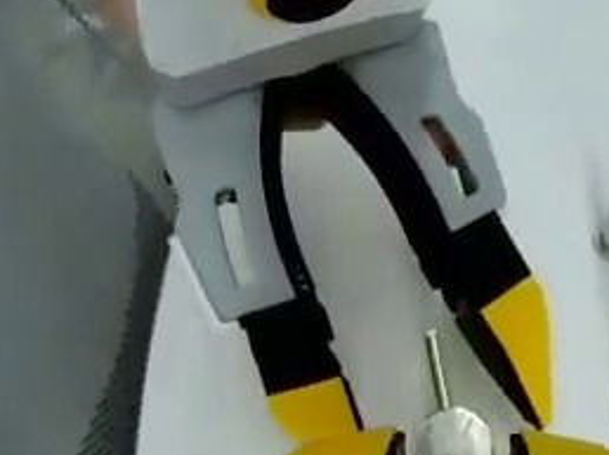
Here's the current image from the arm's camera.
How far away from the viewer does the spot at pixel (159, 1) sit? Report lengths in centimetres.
9.1 cm.

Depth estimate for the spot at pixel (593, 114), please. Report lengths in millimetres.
217 mm.

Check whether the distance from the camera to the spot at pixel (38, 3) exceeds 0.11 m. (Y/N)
Y.

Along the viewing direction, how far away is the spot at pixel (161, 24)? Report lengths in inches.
3.8 in.

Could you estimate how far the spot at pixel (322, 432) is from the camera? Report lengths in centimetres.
12.5 cm.

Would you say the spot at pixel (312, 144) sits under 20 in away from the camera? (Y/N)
Y.

